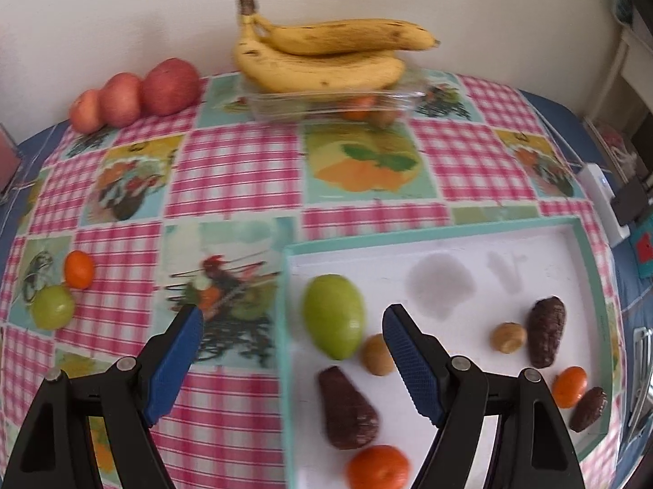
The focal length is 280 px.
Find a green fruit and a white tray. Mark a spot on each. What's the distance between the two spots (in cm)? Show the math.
Green fruit: at (333, 306), depth ≈ 15.1 cm
White tray: at (506, 265), depth ≈ 17.6 cm
Difference across the image ≈ 15.5 cm
Depth difference = 17.6 − 15.1 = 2.5 cm
Total distance = √(difference across the image² + depth difference²) = √(15.5² + 2.5²) = 15.7 cm
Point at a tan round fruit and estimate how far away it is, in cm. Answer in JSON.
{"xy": [376, 357], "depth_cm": 14.5}
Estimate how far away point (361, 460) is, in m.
0.113
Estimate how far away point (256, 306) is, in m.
0.190
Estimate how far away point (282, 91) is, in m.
0.217
